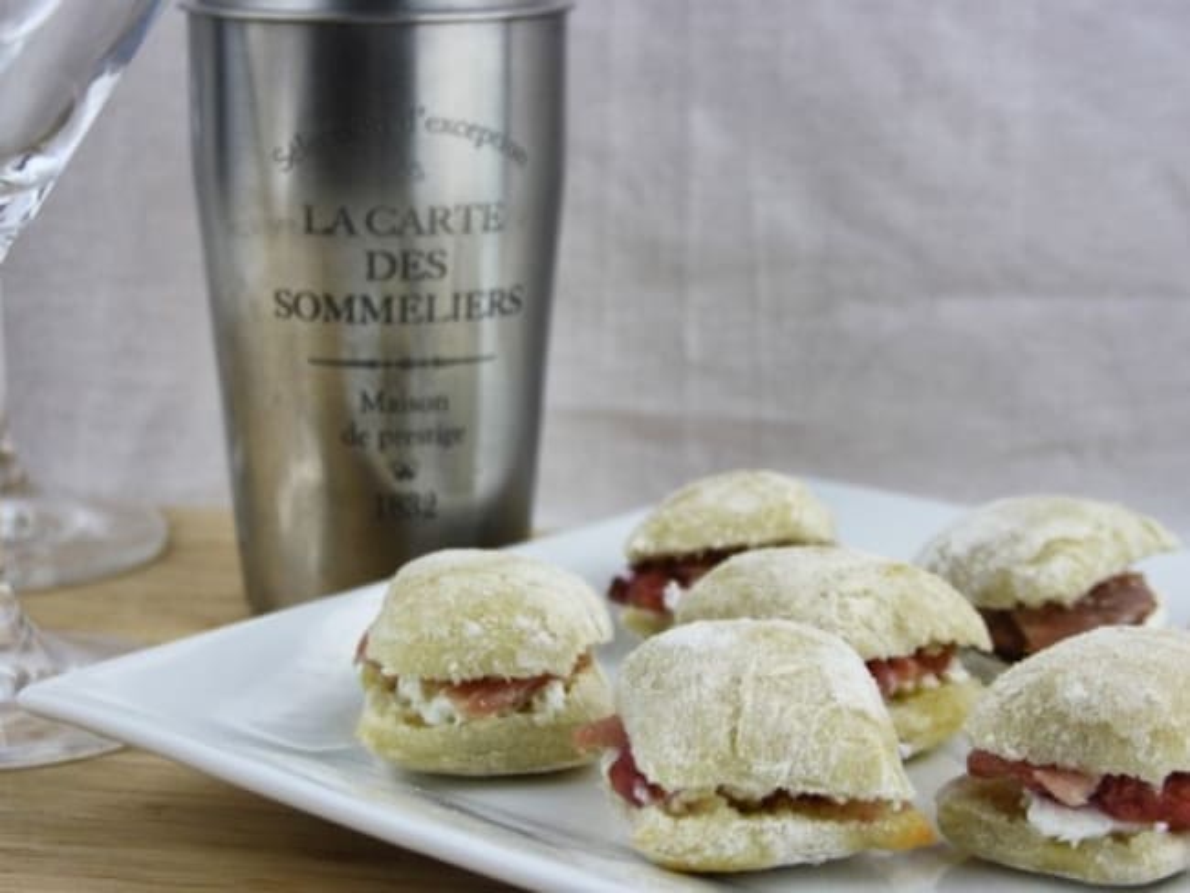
Input: Tell me if the mini sandwich located at [755, 749] would slide into a 4 cm opening without touching the sides.
Output: no
Input: Work out how long the bread bottom half located at [764, 835] is. A rough figure will do.
Output: 5 cm
Input: depth of the mini sandwich located at [755, 749]
A rough figure will do.
Output: 66 cm
Input: how long is the thing, the sandwich filling located at [707, 800]
A rough figure will do.
Output: 7 cm
Input: For this image, determine the depth of the white cheese filling located at [449, 714]. A rough figure will do.
Output: 71 cm
Input: I need the length of the bread top half located at [839, 597]. A rough figure will do.
Output: 6 cm
